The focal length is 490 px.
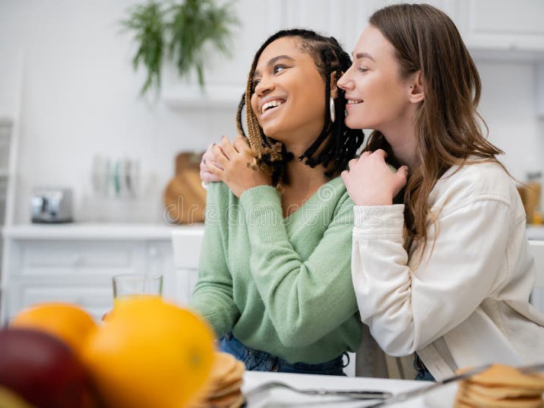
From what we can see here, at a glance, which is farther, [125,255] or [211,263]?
[125,255]

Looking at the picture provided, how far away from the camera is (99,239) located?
2.40m

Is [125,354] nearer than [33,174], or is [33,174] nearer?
[125,354]

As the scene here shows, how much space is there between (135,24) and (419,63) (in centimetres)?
220

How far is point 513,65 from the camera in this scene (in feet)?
9.87

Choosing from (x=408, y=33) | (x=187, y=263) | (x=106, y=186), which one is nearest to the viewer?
(x=408, y=33)

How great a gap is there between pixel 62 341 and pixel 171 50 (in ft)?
8.32

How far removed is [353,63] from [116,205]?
227cm

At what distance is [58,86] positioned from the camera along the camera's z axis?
9.80 feet

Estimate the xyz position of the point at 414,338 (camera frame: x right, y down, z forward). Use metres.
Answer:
(0.25, 0.23, 0.84)

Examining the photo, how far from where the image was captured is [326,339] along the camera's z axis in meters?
1.00

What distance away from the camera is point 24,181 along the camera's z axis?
2.99 meters

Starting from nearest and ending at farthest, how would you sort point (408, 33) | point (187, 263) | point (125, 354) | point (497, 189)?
point (125, 354) → point (497, 189) → point (408, 33) → point (187, 263)

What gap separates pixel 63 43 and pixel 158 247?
151 cm

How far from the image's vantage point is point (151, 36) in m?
2.64

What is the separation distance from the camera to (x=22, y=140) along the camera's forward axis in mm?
2981

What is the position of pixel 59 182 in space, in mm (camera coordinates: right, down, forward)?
(-1300, -133, 2999)

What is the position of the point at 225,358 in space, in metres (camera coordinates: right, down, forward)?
(-0.05, 0.18, 0.58)

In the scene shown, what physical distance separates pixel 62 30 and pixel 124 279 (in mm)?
2802

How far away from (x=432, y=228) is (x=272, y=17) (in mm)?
2035

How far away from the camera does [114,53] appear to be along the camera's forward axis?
9.77 ft

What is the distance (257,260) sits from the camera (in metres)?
0.94

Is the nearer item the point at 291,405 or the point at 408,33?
the point at 291,405
